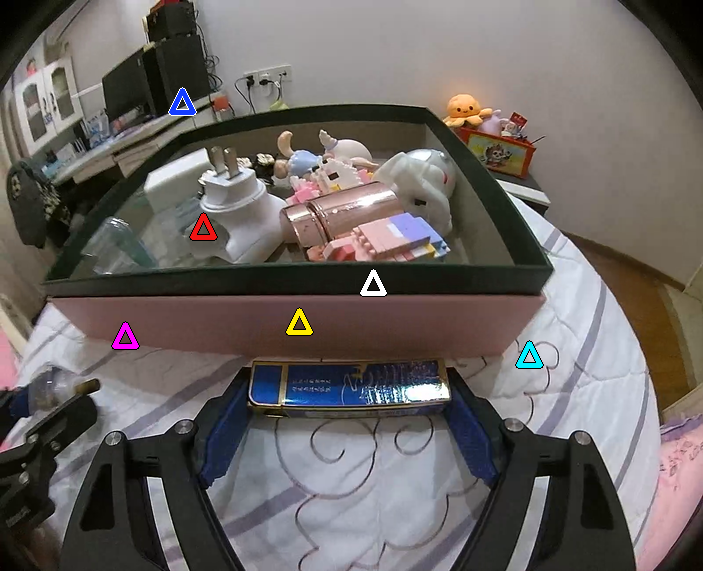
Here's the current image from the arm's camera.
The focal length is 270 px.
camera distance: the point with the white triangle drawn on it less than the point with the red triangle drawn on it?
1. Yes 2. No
1
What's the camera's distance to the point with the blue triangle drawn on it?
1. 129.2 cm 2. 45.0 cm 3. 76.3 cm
3
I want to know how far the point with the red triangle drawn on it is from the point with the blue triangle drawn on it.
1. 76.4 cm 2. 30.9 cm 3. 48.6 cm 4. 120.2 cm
4
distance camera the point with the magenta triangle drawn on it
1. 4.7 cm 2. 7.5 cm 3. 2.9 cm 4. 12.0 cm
4
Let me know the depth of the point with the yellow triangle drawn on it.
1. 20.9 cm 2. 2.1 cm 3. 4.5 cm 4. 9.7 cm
4
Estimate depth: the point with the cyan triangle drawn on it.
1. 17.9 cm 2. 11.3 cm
2
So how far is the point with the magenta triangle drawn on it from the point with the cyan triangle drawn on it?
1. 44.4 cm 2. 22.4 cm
2
